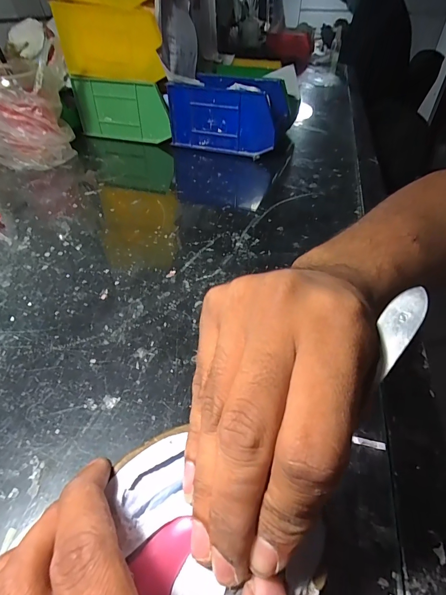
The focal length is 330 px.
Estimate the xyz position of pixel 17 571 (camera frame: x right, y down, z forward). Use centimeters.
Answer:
(-6.3, 8.3, 10.0)

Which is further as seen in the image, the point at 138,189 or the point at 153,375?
the point at 138,189

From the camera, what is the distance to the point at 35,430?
183 mm

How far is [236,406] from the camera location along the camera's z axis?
10.6 cm

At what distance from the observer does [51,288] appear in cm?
27.3

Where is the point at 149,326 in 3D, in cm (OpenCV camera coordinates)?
(-5.5, 2.2, 24.3)

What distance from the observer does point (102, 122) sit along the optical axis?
547 millimetres

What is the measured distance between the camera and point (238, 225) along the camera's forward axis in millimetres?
352

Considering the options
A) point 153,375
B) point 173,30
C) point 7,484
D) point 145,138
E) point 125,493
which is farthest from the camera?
point 145,138

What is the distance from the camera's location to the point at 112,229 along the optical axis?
0.343 metres

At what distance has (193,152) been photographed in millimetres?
526

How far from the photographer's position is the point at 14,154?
1.431 ft

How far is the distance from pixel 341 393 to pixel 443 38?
6.608ft

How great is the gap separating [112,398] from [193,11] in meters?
0.603

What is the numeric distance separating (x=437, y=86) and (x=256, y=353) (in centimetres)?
191.2

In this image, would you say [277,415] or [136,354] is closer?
[277,415]

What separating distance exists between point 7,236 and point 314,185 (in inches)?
14.20

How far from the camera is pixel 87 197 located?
1.286 feet

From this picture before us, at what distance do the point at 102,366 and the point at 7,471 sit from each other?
0.071 m

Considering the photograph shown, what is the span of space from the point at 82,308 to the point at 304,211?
0.851 feet

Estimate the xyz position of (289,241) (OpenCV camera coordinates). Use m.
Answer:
(0.066, -0.056, 0.329)

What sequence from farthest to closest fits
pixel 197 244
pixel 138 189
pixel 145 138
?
pixel 138 189 > pixel 145 138 > pixel 197 244

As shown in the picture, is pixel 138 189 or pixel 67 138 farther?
pixel 138 189
